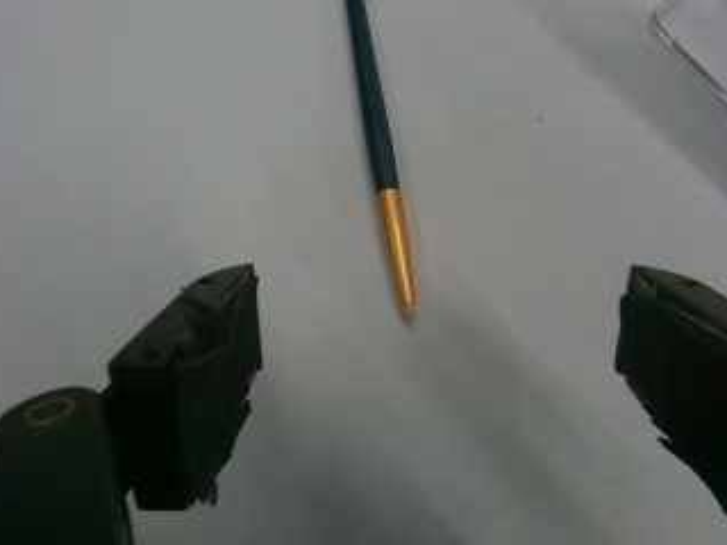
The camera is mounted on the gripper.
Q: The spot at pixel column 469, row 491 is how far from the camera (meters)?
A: 0.137m.
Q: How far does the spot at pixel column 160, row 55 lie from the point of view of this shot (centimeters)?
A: 17.2cm.
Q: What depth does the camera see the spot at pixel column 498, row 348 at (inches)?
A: 5.7in.
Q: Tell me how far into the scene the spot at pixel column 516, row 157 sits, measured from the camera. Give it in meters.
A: 0.157m.
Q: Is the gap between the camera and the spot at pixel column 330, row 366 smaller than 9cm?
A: No.
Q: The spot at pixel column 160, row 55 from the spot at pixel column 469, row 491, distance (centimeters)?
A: 17.2cm.
